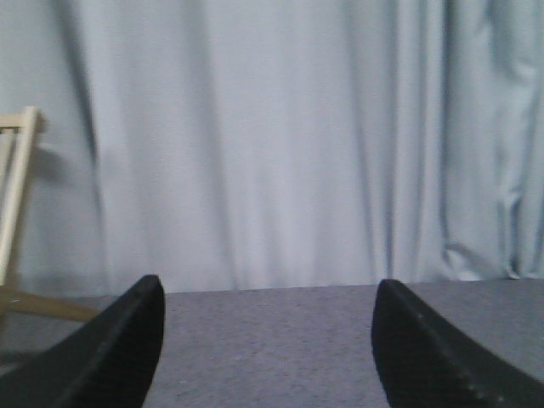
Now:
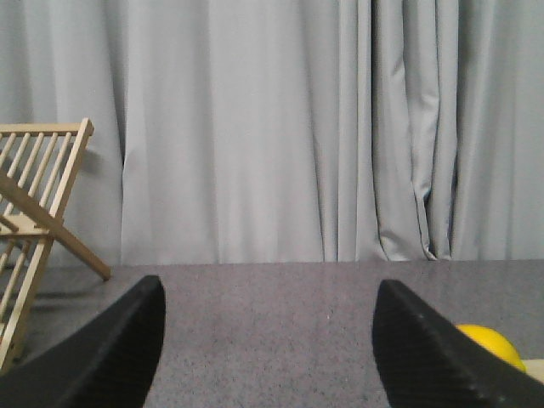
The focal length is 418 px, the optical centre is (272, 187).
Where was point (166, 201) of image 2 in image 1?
[163, 215]
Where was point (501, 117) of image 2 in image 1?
out of view
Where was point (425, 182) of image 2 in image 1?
[514, 185]
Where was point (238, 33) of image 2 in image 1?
out of view
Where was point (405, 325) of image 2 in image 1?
on the gripper
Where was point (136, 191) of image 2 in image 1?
[121, 203]
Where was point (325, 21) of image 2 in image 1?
out of view
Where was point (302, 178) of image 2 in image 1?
[346, 182]
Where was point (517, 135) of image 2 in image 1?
out of view
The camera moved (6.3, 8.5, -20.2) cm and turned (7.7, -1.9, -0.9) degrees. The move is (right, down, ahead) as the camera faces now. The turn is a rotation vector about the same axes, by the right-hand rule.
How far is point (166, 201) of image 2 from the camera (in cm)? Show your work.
Match in image 1: (163, 215)
Lens distortion: small
Corrected for the turn = (163, 215) rotated by (-7.7, 1.9, 0.9) degrees = (175, 270)
Disparity in y = 270 − 201 = 69 px
Pixels from centre = 270 − 187 = 83 px
Depth = (focal length × move down − pixels from centre × move ahead) / disparity = (418 × 8.5 − 83 × (-20.2)) / 69 = (3553 − (-1676.6)) / 69 = 5229.6 / 69 = 75.8 cm
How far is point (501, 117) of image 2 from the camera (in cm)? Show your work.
Match in image 1: out of view, so can't triangulate
Depth ≈ 75.9 cm
